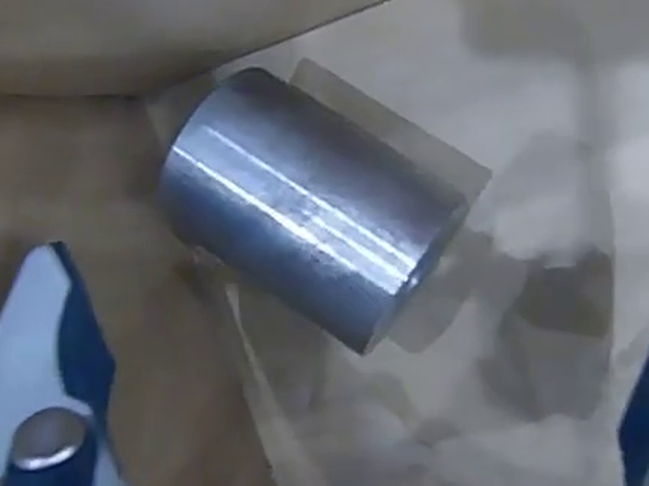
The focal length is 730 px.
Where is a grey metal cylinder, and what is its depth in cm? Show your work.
Position in the image: (273, 181)
Endpoints: (184, 124), (421, 280)
Apparent size = sqrt((421 - 184)^2 + (280 - 124)^2) = 284 px
Real size: about 5.3 cm
Depth = focal length * real size / apparent size = 730 * 5.3 / 284 = 13.6 cm
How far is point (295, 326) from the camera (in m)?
0.185
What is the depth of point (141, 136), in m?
0.182
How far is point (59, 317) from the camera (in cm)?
10.0
